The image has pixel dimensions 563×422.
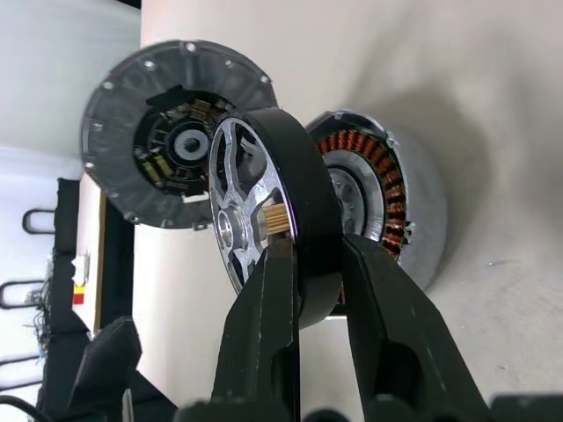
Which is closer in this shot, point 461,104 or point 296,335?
point 296,335

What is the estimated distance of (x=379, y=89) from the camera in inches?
7.15

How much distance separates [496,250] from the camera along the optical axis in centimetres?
12.9

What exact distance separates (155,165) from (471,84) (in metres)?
0.136

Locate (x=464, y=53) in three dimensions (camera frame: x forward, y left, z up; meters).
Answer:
(0.142, -0.078, 0.067)

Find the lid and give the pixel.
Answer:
(177, 145)

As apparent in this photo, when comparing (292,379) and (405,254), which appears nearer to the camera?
(292,379)

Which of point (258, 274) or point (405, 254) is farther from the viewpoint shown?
point (405, 254)

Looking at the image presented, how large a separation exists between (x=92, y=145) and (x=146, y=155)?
0.021 metres

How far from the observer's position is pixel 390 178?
0.134 meters

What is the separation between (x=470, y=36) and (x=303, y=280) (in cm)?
12.7

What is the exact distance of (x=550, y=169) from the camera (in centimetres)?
11.5

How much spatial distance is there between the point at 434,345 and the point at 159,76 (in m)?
0.121

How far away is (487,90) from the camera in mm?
134

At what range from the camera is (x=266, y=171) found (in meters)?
0.115

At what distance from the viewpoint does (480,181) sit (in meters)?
0.135

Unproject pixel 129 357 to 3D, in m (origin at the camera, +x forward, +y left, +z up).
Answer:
(0.200, 0.088, -0.085)

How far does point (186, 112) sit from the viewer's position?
0.459 ft
